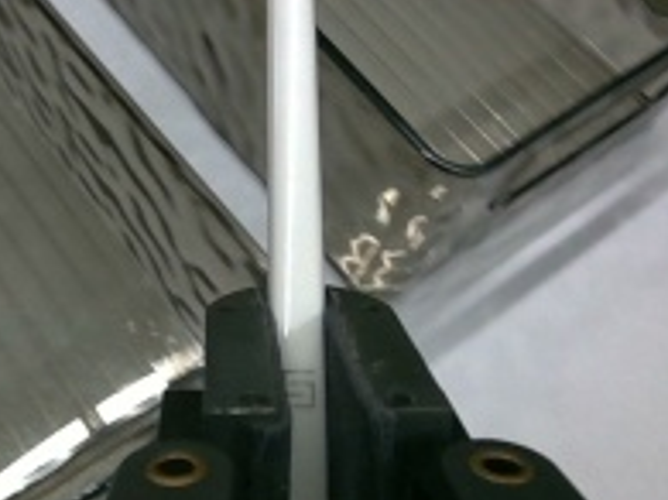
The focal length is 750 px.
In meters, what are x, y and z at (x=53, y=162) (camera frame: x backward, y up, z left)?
(-0.242, 0.030, 0.094)

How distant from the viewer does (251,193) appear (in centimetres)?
25.3

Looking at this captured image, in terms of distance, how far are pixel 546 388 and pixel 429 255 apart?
5.9cm

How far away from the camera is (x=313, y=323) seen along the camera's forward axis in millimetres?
85

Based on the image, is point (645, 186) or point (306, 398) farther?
point (645, 186)

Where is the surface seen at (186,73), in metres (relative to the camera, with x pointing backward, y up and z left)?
(-0.257, 0.061, 0.051)

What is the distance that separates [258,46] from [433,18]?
0.382 ft

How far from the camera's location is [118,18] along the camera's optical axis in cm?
27.8

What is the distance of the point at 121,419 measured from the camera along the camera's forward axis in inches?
8.00

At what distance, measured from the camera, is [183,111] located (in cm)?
26.4

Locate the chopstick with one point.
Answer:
(292, 145)

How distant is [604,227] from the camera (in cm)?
27.6

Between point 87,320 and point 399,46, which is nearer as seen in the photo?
point 87,320

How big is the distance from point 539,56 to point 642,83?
99mm

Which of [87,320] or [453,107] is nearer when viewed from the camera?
[87,320]

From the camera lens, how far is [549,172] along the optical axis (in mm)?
242

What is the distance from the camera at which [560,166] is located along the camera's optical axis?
244 mm

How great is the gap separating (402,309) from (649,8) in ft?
0.475
